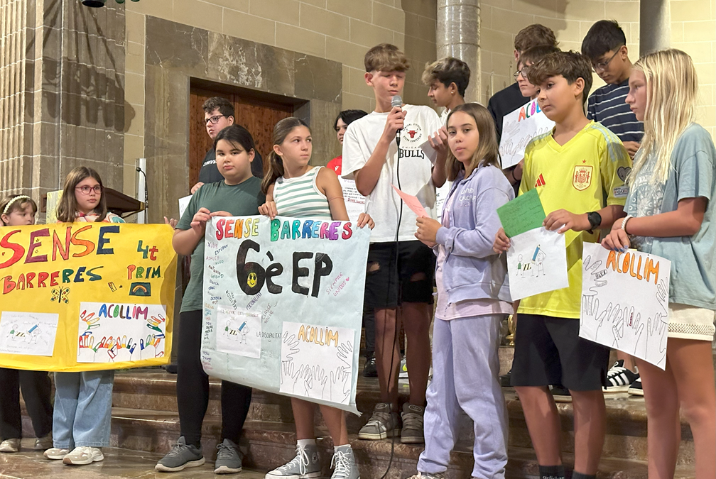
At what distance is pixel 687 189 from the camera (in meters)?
2.45

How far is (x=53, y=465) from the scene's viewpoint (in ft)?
13.2

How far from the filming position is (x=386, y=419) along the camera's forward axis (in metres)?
3.59

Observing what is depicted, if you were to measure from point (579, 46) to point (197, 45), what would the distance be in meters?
4.58

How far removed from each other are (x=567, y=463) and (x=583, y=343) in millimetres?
698

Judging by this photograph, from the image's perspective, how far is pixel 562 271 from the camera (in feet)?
8.98

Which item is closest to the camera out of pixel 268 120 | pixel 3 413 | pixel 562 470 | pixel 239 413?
pixel 562 470

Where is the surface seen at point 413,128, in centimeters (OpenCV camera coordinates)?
(25, -51, 362)

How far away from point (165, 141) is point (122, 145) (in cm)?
45

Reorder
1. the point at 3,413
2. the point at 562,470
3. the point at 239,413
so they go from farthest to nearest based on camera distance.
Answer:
the point at 3,413
the point at 239,413
the point at 562,470

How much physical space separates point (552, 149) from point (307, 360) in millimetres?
1339

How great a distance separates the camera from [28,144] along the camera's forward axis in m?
6.52

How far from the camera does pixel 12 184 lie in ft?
21.4

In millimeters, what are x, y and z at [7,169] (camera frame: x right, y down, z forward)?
(-2941, -590, 6609)

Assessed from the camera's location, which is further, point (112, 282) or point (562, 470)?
point (112, 282)

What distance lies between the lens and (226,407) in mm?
3848

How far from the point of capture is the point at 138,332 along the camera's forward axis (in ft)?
13.9

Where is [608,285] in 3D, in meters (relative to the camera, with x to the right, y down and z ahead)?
(0.84, 0.15, 2.64)

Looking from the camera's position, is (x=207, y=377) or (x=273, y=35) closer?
(x=207, y=377)

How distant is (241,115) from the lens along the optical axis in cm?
804

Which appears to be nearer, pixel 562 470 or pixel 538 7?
pixel 562 470

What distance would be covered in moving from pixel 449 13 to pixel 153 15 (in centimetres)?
292

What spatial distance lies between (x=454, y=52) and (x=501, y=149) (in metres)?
4.66
